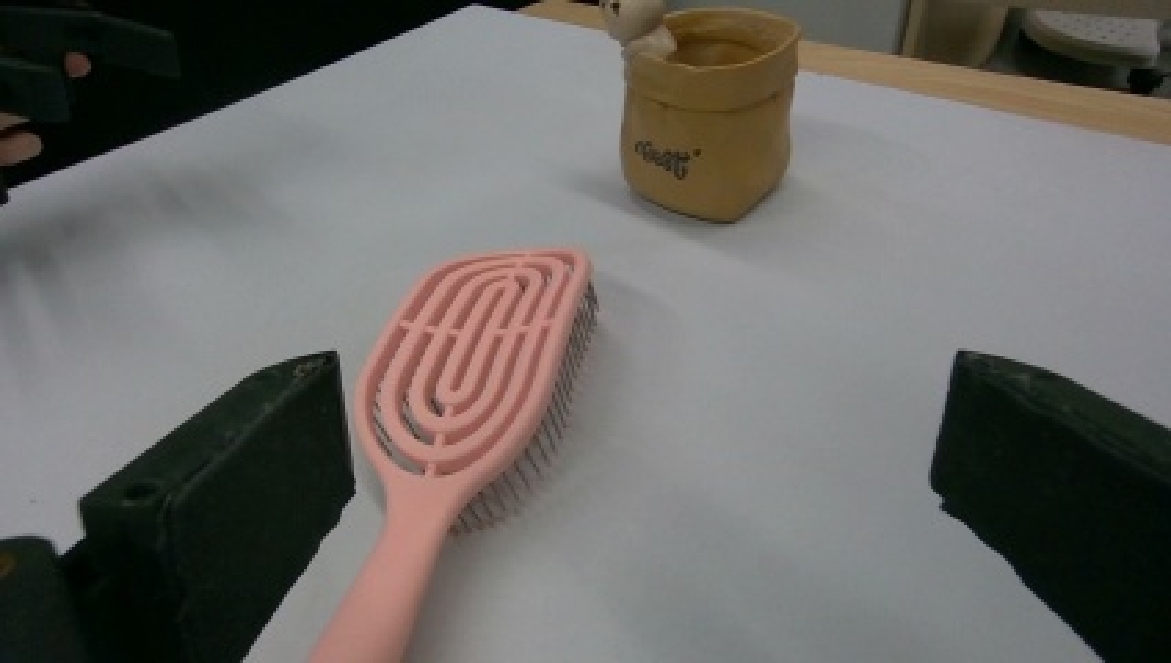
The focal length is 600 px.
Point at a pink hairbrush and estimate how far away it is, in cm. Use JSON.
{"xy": [462, 401], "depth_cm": 19.4}
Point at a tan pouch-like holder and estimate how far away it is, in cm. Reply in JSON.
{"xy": [708, 111], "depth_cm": 25.6}
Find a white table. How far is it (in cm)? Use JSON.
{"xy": [829, 415], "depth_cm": 20.5}
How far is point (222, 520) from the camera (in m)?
0.063
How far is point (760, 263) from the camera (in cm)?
26.8
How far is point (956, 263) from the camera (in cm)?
24.9
